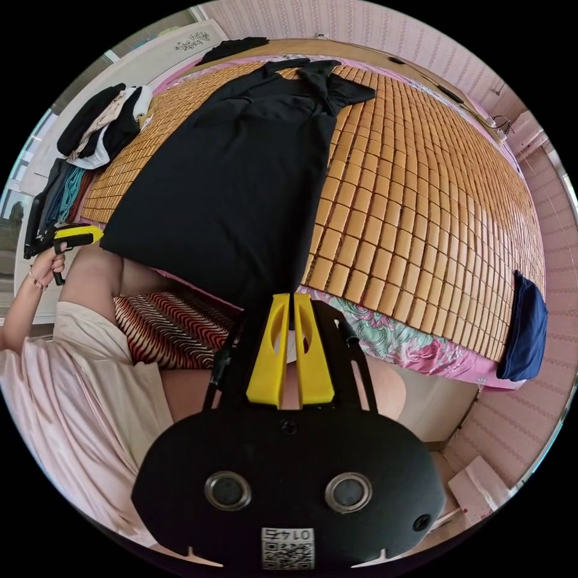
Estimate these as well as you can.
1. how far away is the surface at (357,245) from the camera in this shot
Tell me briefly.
Measured from the camera, the surface at (357,245) is 0.201 metres away.
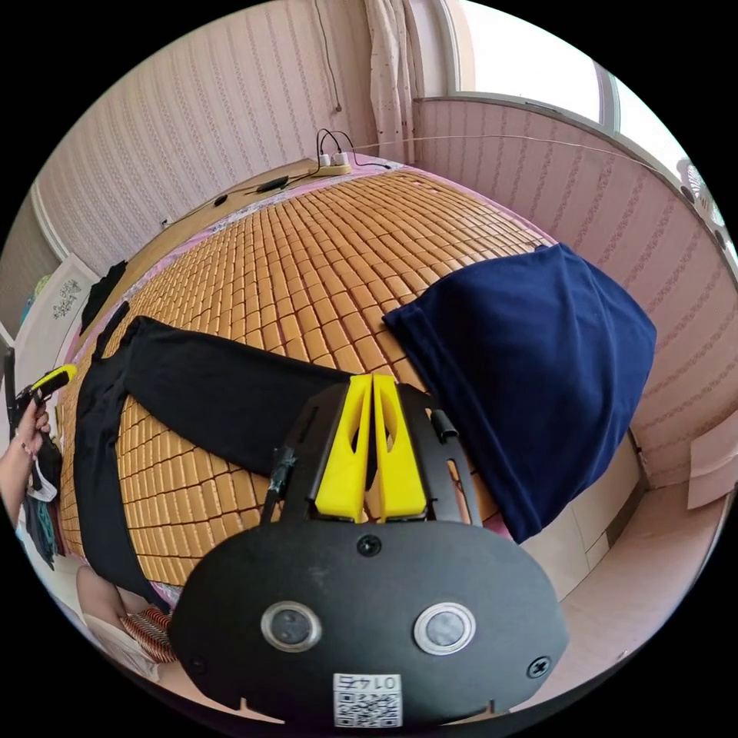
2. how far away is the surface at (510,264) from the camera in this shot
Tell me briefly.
Measured from the camera, the surface at (510,264) is 0.169 metres away.
